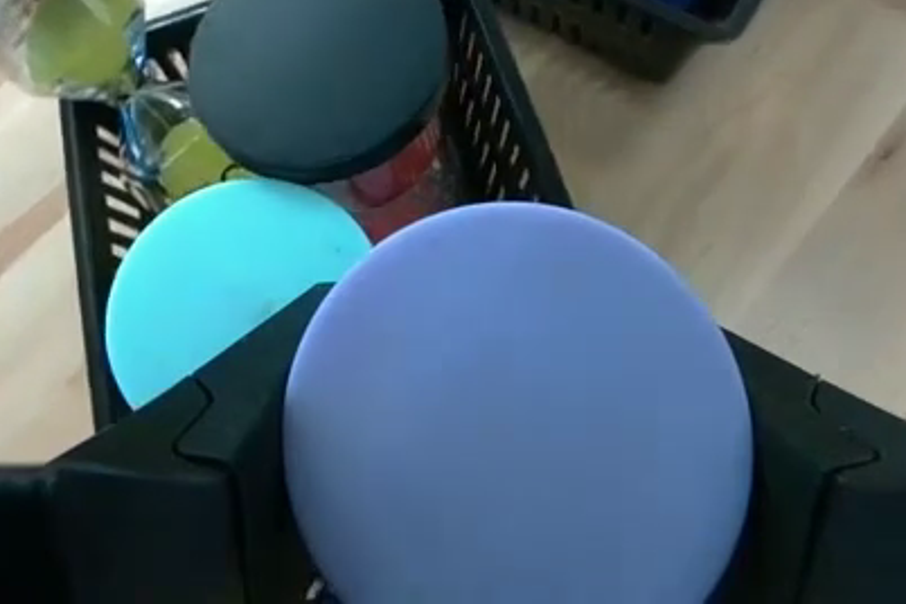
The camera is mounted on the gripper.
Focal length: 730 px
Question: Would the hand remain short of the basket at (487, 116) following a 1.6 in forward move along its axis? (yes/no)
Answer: yes

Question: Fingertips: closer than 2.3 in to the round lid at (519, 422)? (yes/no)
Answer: yes

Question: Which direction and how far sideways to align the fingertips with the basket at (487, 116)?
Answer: 0.3 in right

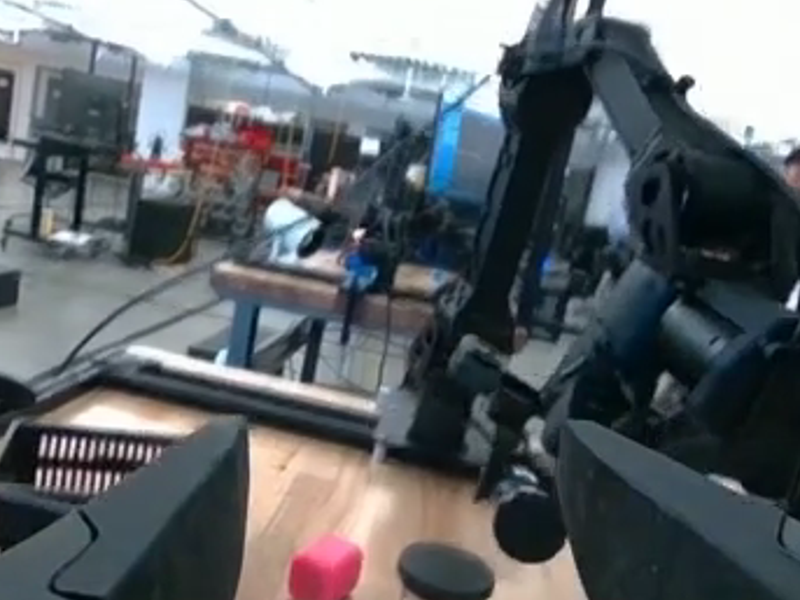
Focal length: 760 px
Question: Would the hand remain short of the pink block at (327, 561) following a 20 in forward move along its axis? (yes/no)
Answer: no

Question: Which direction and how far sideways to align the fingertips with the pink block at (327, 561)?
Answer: 0.7 in left

